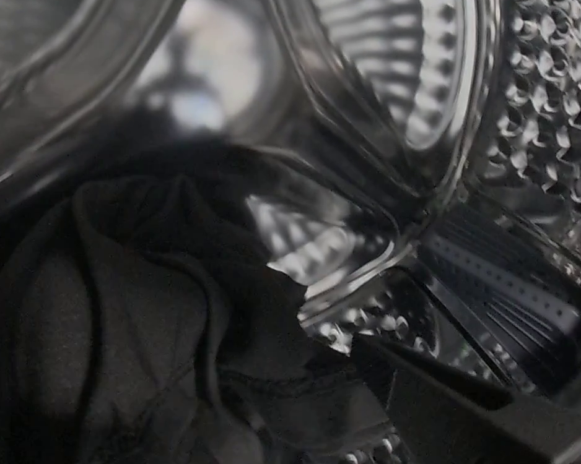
How far away does the surface at <481, 188> sit from the point where this was shot?
A. 29.6 cm
B. 64.6 cm
C. 20.0 cm
D. 43.7 cm
-> A
Could you figure out which of the surface at <414, 30> and the surface at <35, 102> is farther away?
A. the surface at <35, 102>
B. the surface at <414, 30>
-> B
Tell me if the surface at <373, 233> is beyond 19 cm from the camera.
A. No
B. Yes
-> B
Tell me the distance from the camera to the surface at <52, 39>.
A. 4.5 cm
B. 7.3 cm
C. 11.7 cm
D. 2.8 cm
-> C
